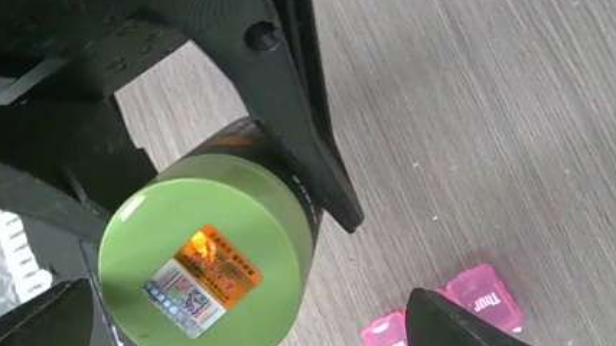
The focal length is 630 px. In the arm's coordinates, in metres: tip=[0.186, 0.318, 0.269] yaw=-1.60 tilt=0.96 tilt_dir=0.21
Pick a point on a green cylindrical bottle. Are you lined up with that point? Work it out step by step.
Green cylindrical bottle: pixel (208, 245)
Going straight down, the gripper lands at: (243, 296)
Gap right in the image ≈ -0.006 m
Gap up in the image ≈ 0.012 m
Image right, in the arm's axes = (cos(yaw), sin(yaw)) = (cos(-1.60), sin(-1.60)) = (-0.029, -1.000)
Image up, in the arm's axes = (-sin(yaw), cos(yaw)) = (1.000, -0.029)
Move = gap right × image right + gap up × image up = -0.006 × (-0.029, -1.000) + 0.012 × (1.000, -0.029) = (0.012, 0.006) m
Target = tip + move = (0.186, 0.318) + (0.012, 0.006) = (0.198, 0.324) m
Distance to move = √(0.012² + 0.006²) = 0.013 m
Lined up (within 0.02 m)? 0.013 < 0.02, so yes
